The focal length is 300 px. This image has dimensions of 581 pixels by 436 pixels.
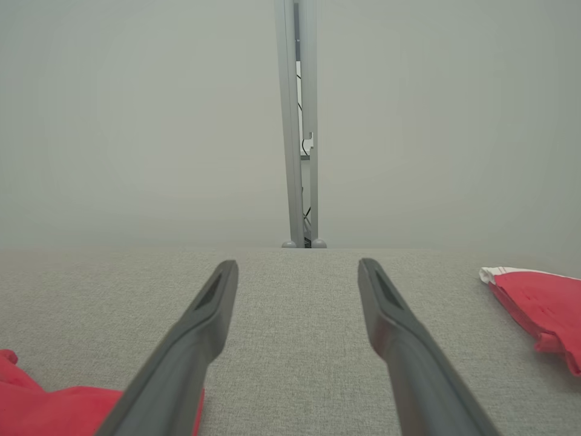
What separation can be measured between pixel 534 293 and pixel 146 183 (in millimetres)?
753

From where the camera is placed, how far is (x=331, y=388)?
0.229 m

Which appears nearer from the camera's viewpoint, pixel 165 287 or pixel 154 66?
pixel 165 287

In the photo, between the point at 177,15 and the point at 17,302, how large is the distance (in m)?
0.565

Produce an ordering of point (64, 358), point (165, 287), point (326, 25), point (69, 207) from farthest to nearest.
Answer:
point (69, 207) → point (326, 25) → point (165, 287) → point (64, 358)

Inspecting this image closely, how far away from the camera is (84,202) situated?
0.757 metres

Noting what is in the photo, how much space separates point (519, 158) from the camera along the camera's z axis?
23.61 inches

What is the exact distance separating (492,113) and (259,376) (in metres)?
0.639

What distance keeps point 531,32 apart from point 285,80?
0.460 metres

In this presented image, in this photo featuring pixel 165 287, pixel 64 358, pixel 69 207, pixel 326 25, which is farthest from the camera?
pixel 69 207

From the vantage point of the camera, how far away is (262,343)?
0.274 metres

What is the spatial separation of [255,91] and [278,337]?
1.704 feet

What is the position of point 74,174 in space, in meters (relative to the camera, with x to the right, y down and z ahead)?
(-0.532, -0.108, 0.727)

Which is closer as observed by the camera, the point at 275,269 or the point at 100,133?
the point at 275,269

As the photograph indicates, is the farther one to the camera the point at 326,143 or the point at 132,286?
the point at 326,143

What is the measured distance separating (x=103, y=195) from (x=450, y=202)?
0.834 metres

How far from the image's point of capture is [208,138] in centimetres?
67.4

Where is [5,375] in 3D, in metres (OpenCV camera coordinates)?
(-0.210, 0.116, 0.211)

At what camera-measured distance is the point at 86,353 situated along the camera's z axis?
272 millimetres

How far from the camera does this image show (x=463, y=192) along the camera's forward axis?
0.651 m

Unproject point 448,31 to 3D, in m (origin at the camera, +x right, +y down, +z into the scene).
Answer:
(0.293, -0.348, 0.539)

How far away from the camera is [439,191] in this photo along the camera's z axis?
0.661 meters

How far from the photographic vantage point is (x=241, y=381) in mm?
238
